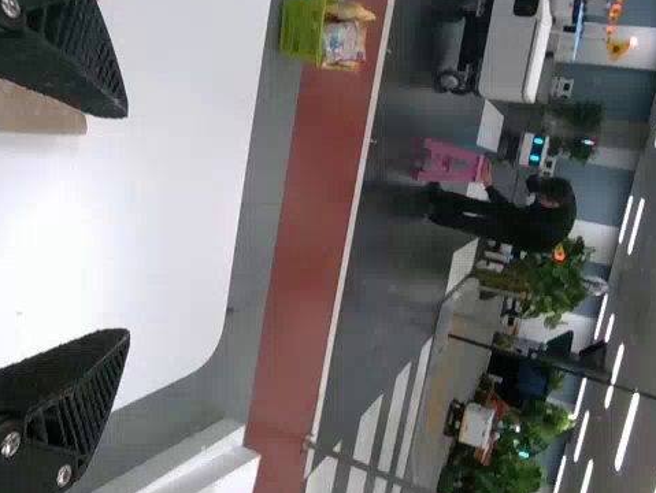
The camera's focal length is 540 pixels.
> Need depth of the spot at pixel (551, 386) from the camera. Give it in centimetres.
Its depth is about 1220.2cm.
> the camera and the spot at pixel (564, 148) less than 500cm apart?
No
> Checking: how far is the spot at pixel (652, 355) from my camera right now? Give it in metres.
Roughly 7.473m from the viewpoint.
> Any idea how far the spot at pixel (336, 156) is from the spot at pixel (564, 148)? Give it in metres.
It's about 12.045m.
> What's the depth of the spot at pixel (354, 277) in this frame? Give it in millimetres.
3376mm or so.
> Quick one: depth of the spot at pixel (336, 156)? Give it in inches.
106.3in, roughly.
